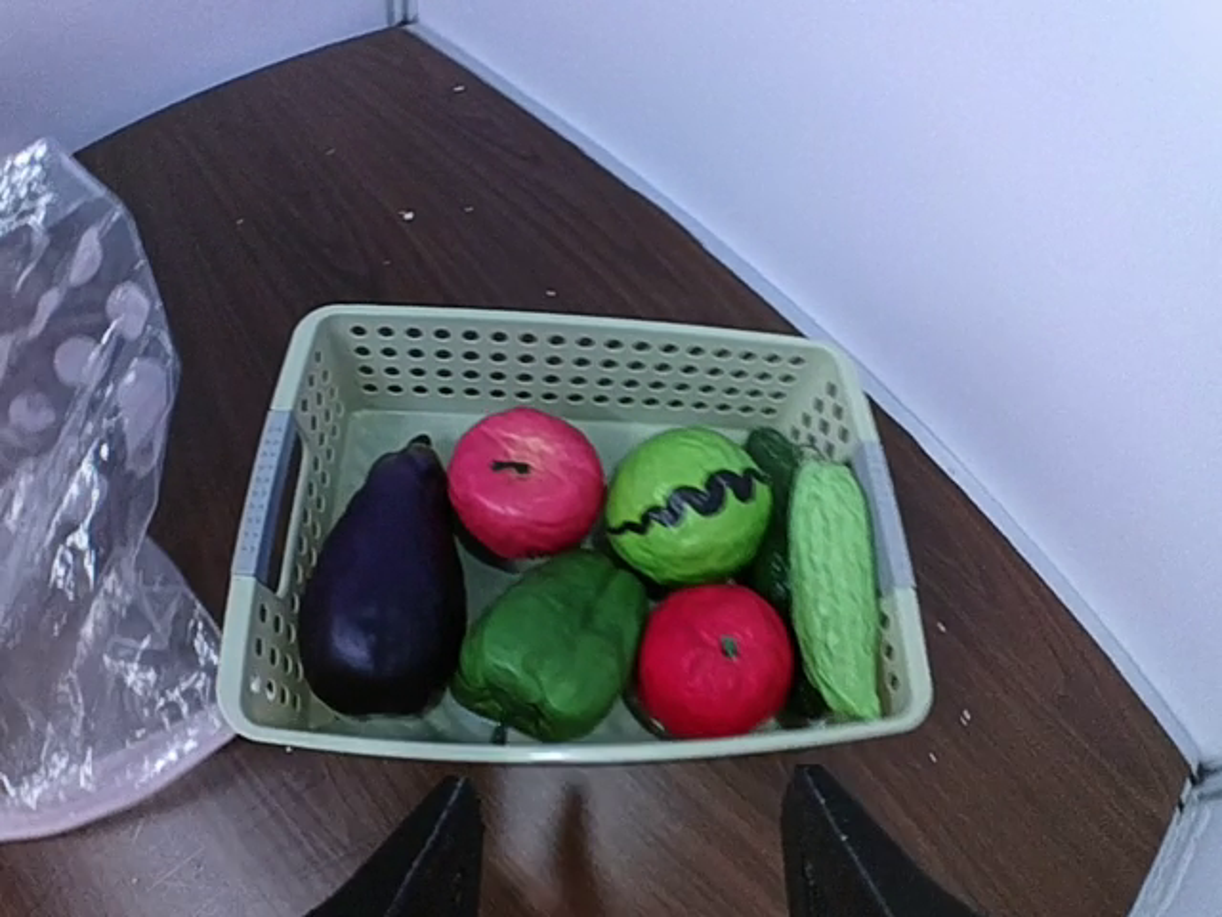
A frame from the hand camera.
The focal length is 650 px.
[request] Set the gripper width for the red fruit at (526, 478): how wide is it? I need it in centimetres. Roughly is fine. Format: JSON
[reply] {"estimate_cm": 7}
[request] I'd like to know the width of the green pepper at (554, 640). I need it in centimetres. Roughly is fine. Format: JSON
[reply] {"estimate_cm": 7}
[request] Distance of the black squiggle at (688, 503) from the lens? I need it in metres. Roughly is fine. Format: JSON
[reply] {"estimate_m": 0.28}
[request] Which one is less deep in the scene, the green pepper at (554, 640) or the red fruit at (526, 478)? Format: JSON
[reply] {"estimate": "green pepper"}
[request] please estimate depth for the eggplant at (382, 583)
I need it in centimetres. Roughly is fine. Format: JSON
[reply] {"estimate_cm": 25}
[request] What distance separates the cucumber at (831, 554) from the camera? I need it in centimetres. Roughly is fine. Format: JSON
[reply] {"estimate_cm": 28}
